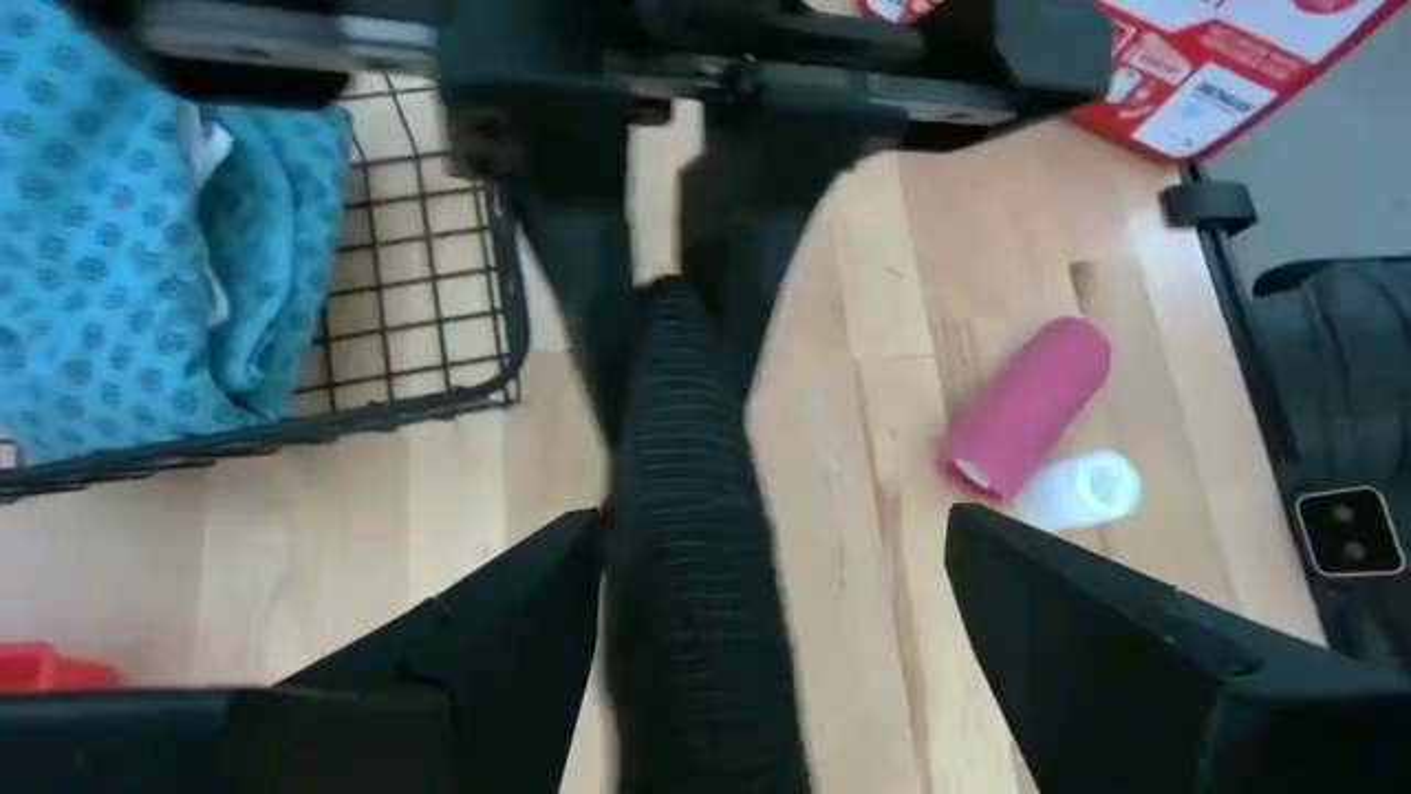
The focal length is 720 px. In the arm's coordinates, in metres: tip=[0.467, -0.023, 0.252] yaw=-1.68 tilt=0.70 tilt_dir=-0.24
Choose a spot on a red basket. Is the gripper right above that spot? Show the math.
Red basket: at (36, 671)
Spot straight below the gripper: (775, 530)
Gap right in the image ≈ -0.243 m
Gap up in the image ≈ -0.022 m
Image right, in the arm's axes = (cos(yaw), sin(yaw)) = (cos(-1.68), sin(-1.68)) = (-0.109, -0.994)
Image up, in the arm's axes = (-sin(yaw), cos(yaw)) = (0.994, -0.109)
Move = gap right × image right + gap up × image up = -0.243 × (-0.109, -0.994) + (-0.022) × (0.994, -0.109) = (0.005, 0.244) m
Target = tip + move = (0.467, -0.023) + (0.005, 0.244) = (0.472, 0.221) m
Distance to move = √(0.005² + 0.244²) = 0.244 m
Lined up (within 0.02 m)? 0.244 ≥ 0.02, so no
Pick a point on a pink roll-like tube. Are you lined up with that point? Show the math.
Pink roll-like tube: at (1010, 426)
Spot straight below the gripper: (775, 530)
Gap right in the image ≈ 0.160 m
Gap up in the image ≈ 0.089 m
Image right, in the arm's axes = (cos(yaw), sin(yaw)) = (cos(-1.68), sin(-1.68)) = (-0.109, -0.994)
Image up, in the arm's axes = (-sin(yaw), cos(yaw)) = (0.994, -0.109)
Move = gap right × image right + gap up × image up = 0.160 × (-0.109, -0.994) + 0.089 × (0.994, -0.109) = (0.071, -0.169) m
Target = tip + move = (0.467, -0.023) + (0.071, -0.169) = (0.538, -0.192) m
Distance to move = √(0.071² + (-0.169)²) = 0.183 m
Lined up (within 0.02 m)? 0.183 ≥ 0.02, so no
